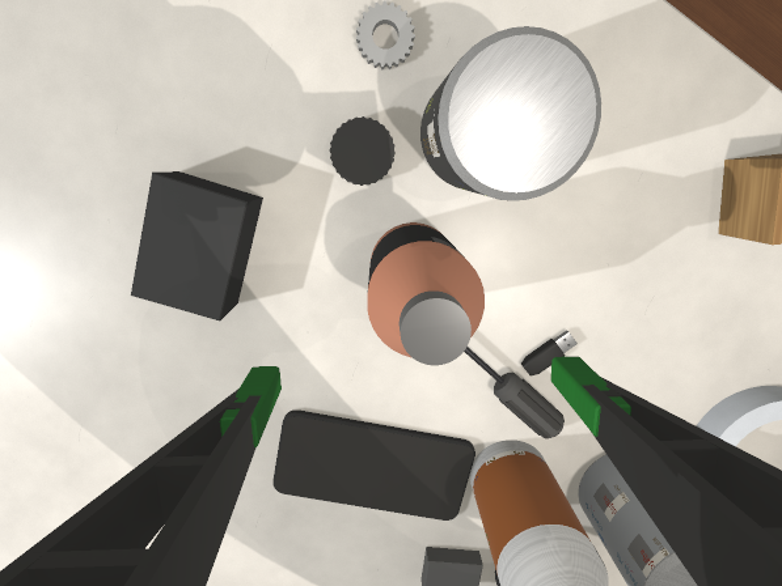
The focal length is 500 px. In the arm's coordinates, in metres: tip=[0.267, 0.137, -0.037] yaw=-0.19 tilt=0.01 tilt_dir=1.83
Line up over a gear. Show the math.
Gear: at (385, 18)
Going straight down, the gripper lands at: (405, 318)
Offset right in the picture ≈ -0.003 m
Offset up in the picture ≈ 0.146 m
Picture right, in the arm's axes = (cos(yaw), sin(yaw)) = (cos(-0.19), sin(-0.19)) = (0.982, -0.189)
Picture up, in the arm's axes = (-sin(yaw), cos(yaw)) = (0.189, 0.982)
Move = offset right · picture right + offset up · picture up = -0.003 · (0.982, -0.189) + 0.146 · (0.189, 0.982) = (0.025, 0.144) m
Target = tip + move = (0.267, 0.137) + (0.025, 0.144) = (0.292, 0.281) m
Length of the move = √(0.025² + 0.144²) = 0.146 m
Lined up to begin with (within 0.02 m)? 0.146 ≥ 0.02, so no
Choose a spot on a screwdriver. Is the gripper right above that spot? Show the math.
Screwdriver: at (524, 400)
Going straight down, the gripper lands at: (405, 318)
Offset right in the picture ≈ 0.090 m
Offset up in the picture ≈ -0.103 m
Picture right, in the arm's axes = (cos(yaw), sin(yaw)) = (cos(-0.19), sin(-0.19)) = (0.982, -0.189)
Picture up, in the arm's axes = (-sin(yaw), cos(yaw)) = (0.189, 0.982)
Move = offset right · picture right + offset up · picture up = 0.090 · (0.982, -0.189) + (-0.103) · (0.189, 0.982) = (0.069, -0.118) m
Target = tip + move = (0.267, 0.137) + (0.069, -0.118) = (0.336, 0.019) m
Length of the move = √(0.069² + (-0.118)²) = 0.137 m
Lined up (within 0.02 m)? 0.137 ≥ 0.02, so no
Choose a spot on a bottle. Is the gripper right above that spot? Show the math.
Bottle: at (423, 285)
Going straight down, the gripper lands at: (405, 318)
Offset right in the picture ≈ 0.009 m
Offset up in the picture ≈ 0.009 m
Picture right, in the arm's axes = (cos(yaw), sin(yaw)) = (cos(-0.19), sin(-0.19)) = (0.982, -0.189)
Picture up, in the arm's axes = (-sin(yaw), cos(yaw)) = (0.189, 0.982)
Move = offset right · picture right + offset up · picture up = 0.009 · (0.982, -0.189) + 0.009 · (0.189, 0.982) = (0.011, 0.007) m
Target = tip + move = (0.267, 0.137) + (0.011, 0.007) = (0.278, 0.144) m
Length of the move = √(0.011² + 0.007²) = 0.013 m
Lined up (within 0.02 m)? 0.013 < 0.02, so yes
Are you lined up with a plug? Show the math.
Plug: at (546, 352)
Going straight down, the gripper lands at: (405, 318)
Offset right in the picture ≈ 0.109 m
Offset up in the picture ≈ -0.072 m
Picture right, in the arm's axes = (cos(yaw), sin(yaw)) = (cos(-0.19), sin(-0.19)) = (0.982, -0.189)
Picture up, in the arm's axes = (-sin(yaw), cos(yaw)) = (0.189, 0.982)
Move = offset right · picture right + offset up · picture up = 0.109 · (0.982, -0.189) + (-0.072) · (0.189, 0.982) = (0.093, -0.091) m
Target = tip + move = (0.267, 0.137) + (0.093, -0.091) = (0.360, 0.046) m
Length of the move = √(0.093² + (-0.091)²) = 0.130 m
Lined up (within 0.02 m)? 0.130 ≥ 0.02, so no
